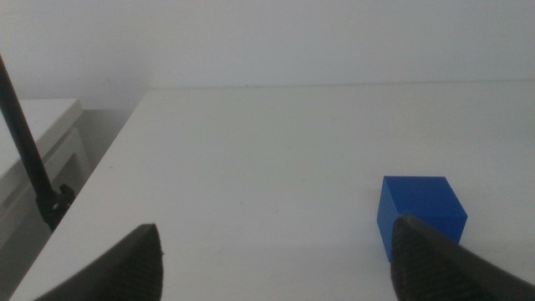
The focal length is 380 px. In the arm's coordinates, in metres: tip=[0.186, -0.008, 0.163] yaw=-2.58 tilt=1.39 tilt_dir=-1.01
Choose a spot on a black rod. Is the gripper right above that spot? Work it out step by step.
Black rod: pixel (30, 159)
Going straight down, the gripper lands: below the picture
Error right in the picture ~ -0.269 m
Error up in the picture ~ 0.277 m
Picture right, in the arm's axes = (cos(yaw), sin(yaw)) = (cos(-2.58), sin(-2.58)) = (-0.846, -0.533)
Picture up, in the arm's axes = (-sin(yaw), cos(yaw)) = (0.533, -0.846)
Move = error right * picture right + error up * picture up = -0.269 * (-0.846, -0.533) + 0.277 * (0.533, -0.846) = (0.375, -0.091) m
Target = tip + move = (0.186, -0.008) + (0.375, -0.091) = (0.561, -0.099) m
Distance to move = sqrt(0.375**2 + (-0.091)**2) = 0.386 m
Lined up (within 0.02 m)? 0.386 >= 0.02, so no
